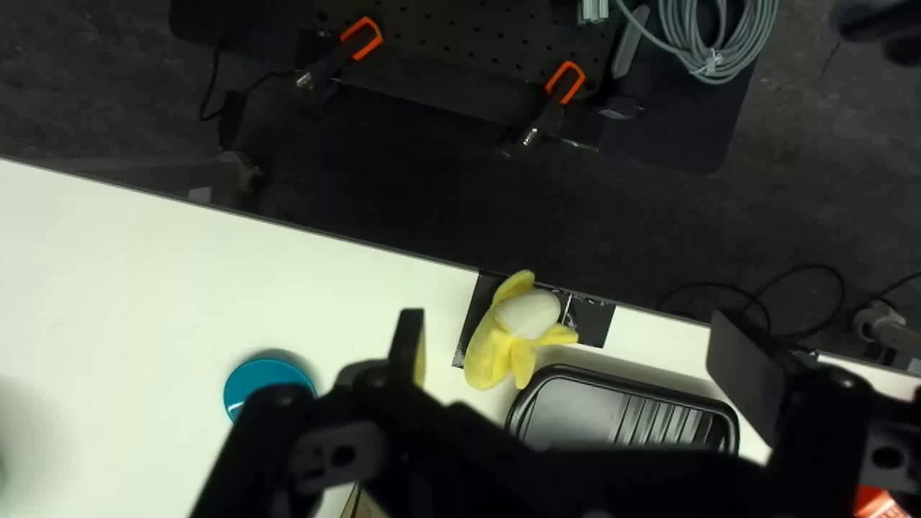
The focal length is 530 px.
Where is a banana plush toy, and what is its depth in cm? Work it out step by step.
Location: (493, 352)
Edge pixels: (464, 376), (557, 298)
Size in the image = sqrt((557 - 464)^2 + (376 - 298)^2) = 121 px
True size ≈ 11.9 cm
Distance from the camera = focal length * true size / size in the image = 530 * 11.9 / 121 = 52.1 cm
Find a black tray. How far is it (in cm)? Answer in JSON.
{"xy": [575, 410], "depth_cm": 57.6}
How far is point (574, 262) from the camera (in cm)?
134.5
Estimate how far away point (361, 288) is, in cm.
55.7
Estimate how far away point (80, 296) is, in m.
0.555
